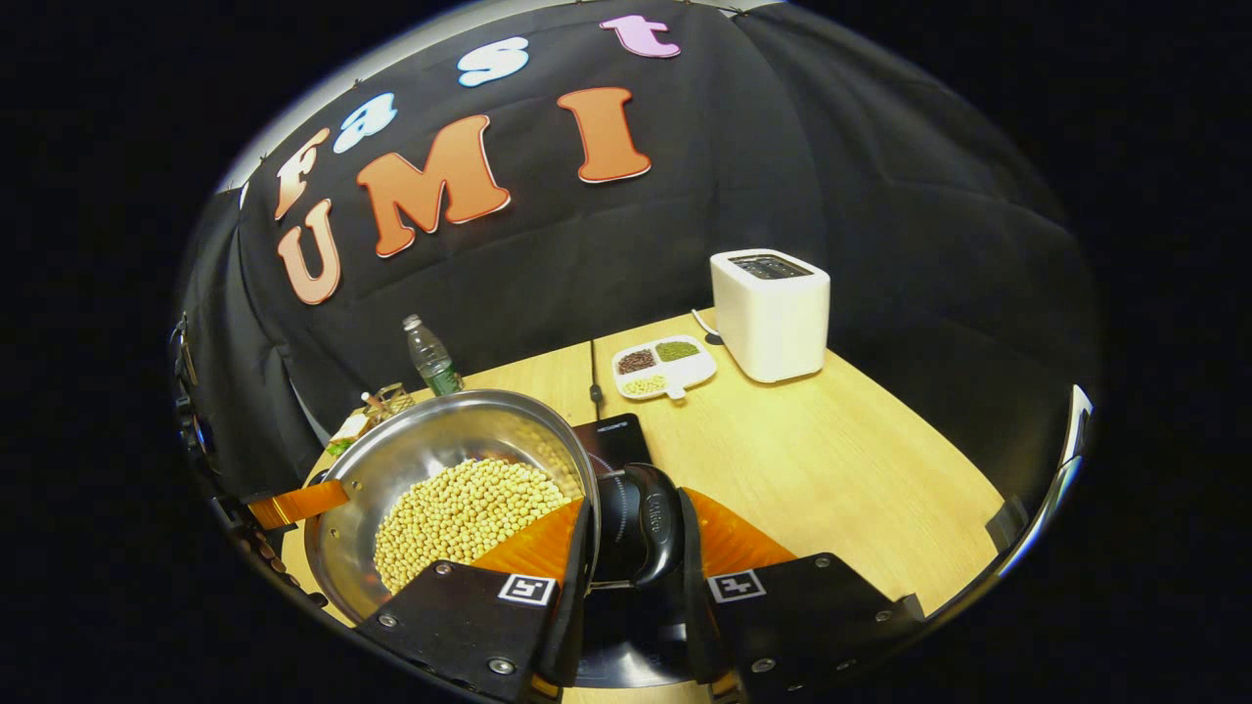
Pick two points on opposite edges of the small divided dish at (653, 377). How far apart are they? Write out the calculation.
Real span ~ 15.0 cm
Opposite edges: (616, 382), (712, 358)
Span in the image = sqrt((712 - 616)**2 + (382 - 358)**2) = 99 px
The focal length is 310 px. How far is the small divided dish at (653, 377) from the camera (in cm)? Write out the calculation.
Distance from the camera = focal length * real span / span in the image = 310 * 15.0 / 99 = 47.0 cm
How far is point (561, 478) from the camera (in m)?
0.20
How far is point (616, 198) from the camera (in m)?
0.57
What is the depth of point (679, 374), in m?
0.44
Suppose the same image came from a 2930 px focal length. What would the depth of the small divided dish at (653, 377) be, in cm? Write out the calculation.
Distance from the camera = focal length * real span / span in the image = 2930 * 15.0 / 99 = 443.9 cm
